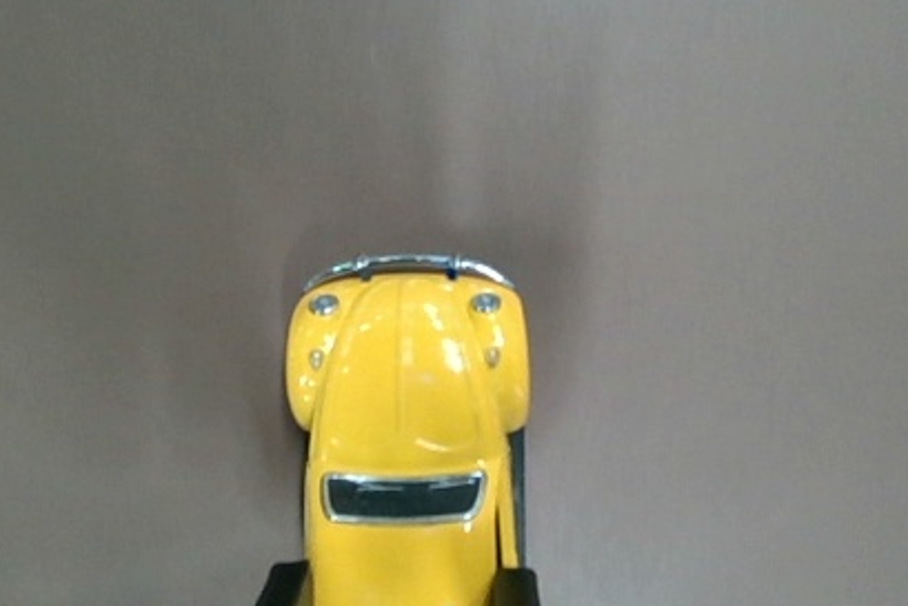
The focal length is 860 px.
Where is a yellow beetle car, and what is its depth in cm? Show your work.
Pixel: (407, 345)
Edge pixels: (305, 517), (520, 517)
Size in the image = 520 − 305 = 215 px
Real size ≈ 3.9 cm
Distance from the camera = focal length × real size / size in the image = 860 × 3.9 / 215 = 15.6 cm
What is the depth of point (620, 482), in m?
0.19
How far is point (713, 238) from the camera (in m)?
0.18
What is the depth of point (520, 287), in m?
0.18
